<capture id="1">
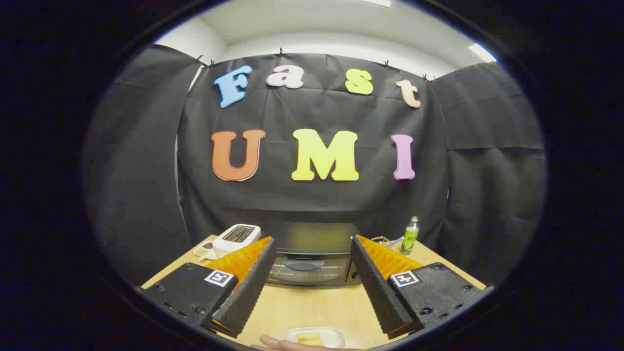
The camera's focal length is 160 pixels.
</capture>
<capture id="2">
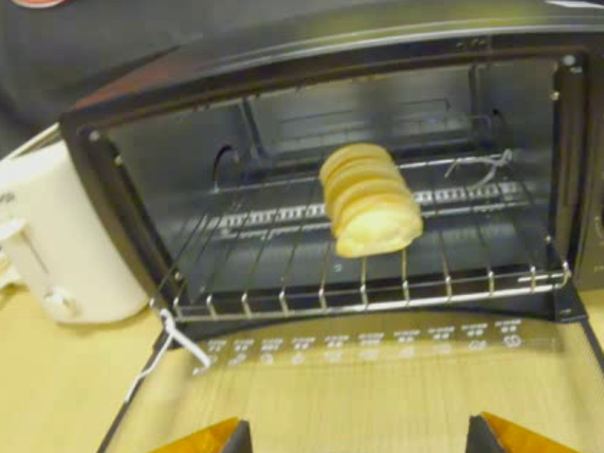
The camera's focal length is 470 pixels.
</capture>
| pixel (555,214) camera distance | 21.4 cm |
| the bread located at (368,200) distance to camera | 23.9 cm |
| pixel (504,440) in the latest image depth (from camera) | 11.2 cm |
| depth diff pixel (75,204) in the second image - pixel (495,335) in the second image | 4.2 cm |
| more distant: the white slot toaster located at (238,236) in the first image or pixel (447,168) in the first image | Pixel (447,168) in the first image |
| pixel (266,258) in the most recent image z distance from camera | 30.9 cm |
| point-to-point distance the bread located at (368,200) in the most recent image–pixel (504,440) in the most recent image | 15.4 cm |
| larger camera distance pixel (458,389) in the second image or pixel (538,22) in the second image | Pixel (458,389) in the second image |
